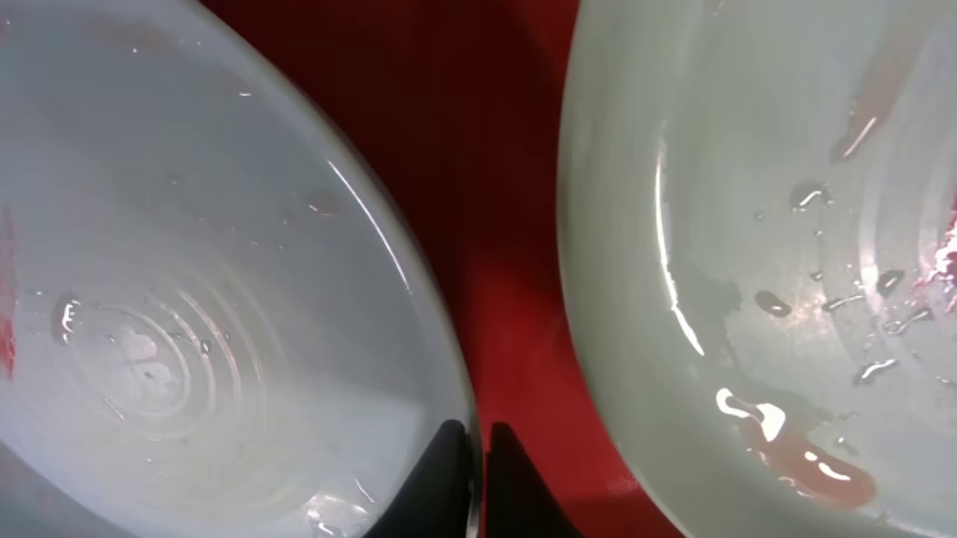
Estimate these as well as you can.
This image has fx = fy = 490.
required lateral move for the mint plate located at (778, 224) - Right.
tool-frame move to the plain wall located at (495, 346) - Not visible.
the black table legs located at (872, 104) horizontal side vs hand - No black table legs in this image.
